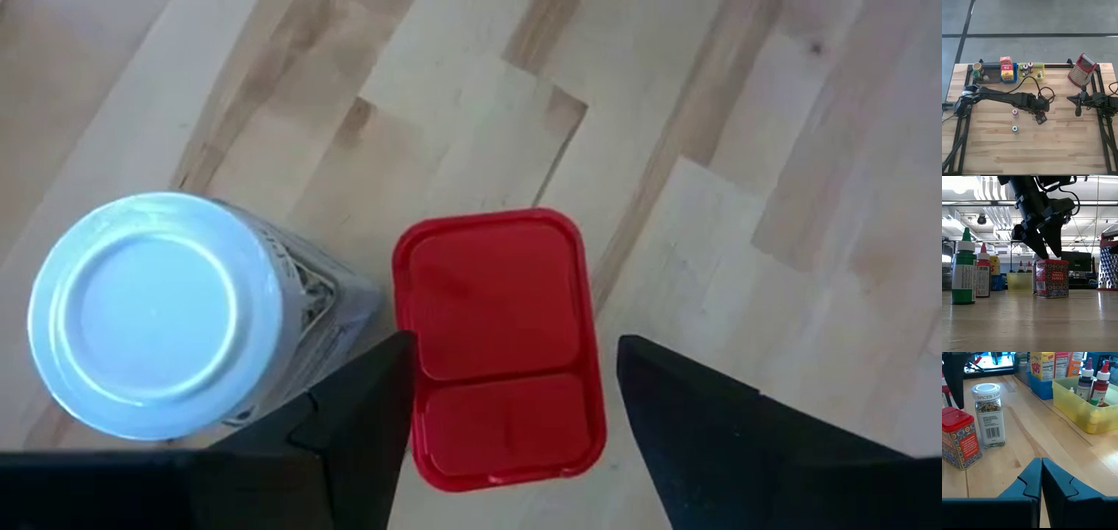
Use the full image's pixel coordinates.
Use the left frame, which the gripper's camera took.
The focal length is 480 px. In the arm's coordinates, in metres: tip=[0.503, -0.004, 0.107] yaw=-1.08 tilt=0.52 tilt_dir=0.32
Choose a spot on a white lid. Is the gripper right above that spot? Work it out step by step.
White lid: pixel (141, 312)
Going straight down, the gripper lands at: (516, 352)
Offset right in the image ≈ -0.071 m
Offset up in the image ≈ 0.006 m
Image right, in the arm's axes = (cos(yaw), sin(yaw)) = (cos(-1.08), sin(-1.08)) = (0.471, -0.882)
Image up, in the arm's axes = (-sin(yaw), cos(yaw)) = (0.882, 0.471)
Move = offset right * image right + offset up * image up = -0.071 * (0.471, -0.882) + 0.006 * (0.882, 0.471) = (-0.028, 0.065) m
Goal = tip + move = (0.503, -0.004) + (-0.028, 0.065) = (0.475, 0.061) m
Length of the move = sqrt((-0.028)^2 + 0.065^2) = 0.071 m
Lined up (within 0.02 m)? 0.071 >= 0.02, so no
